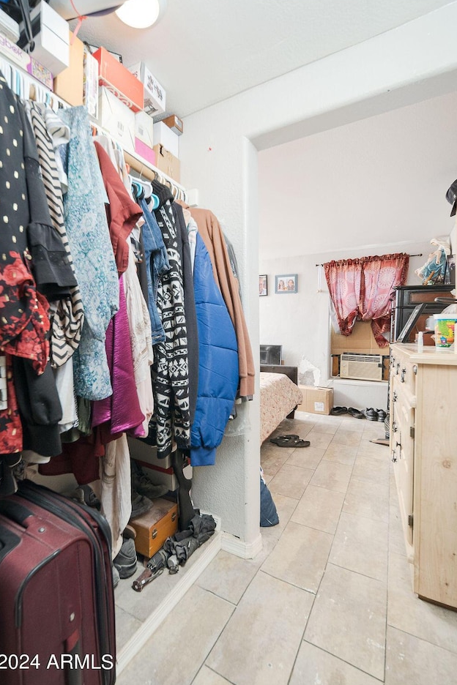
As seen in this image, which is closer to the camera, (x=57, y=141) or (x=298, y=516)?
(x=57, y=141)

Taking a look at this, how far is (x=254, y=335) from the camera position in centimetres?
156

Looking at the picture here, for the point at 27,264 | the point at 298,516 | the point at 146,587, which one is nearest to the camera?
the point at 27,264

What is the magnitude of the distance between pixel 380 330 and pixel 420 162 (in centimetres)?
258

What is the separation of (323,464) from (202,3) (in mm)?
2939

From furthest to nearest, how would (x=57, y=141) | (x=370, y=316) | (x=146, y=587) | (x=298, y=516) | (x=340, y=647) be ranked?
(x=370, y=316) → (x=298, y=516) → (x=146, y=587) → (x=340, y=647) → (x=57, y=141)

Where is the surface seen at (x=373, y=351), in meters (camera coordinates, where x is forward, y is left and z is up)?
(4.50, -2.19, -0.14)

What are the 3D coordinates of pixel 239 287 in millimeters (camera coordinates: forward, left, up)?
(1477, -57, 270)

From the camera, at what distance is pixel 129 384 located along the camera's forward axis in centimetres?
80

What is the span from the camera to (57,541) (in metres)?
0.65

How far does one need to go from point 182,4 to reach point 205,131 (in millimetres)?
499

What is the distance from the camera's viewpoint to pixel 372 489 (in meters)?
2.20

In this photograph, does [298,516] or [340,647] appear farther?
[298,516]

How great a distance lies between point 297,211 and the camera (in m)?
3.07

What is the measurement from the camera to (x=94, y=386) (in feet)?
2.31

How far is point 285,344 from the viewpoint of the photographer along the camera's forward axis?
4.93 meters

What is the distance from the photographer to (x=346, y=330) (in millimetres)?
4495

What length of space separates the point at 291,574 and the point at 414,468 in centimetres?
77

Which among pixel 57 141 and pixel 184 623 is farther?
pixel 184 623

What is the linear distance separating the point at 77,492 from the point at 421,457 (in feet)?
5.00

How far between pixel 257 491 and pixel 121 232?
4.70 ft

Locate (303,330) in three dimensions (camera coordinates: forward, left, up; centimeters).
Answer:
(479, -120, 19)

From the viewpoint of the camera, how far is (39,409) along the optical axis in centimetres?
59
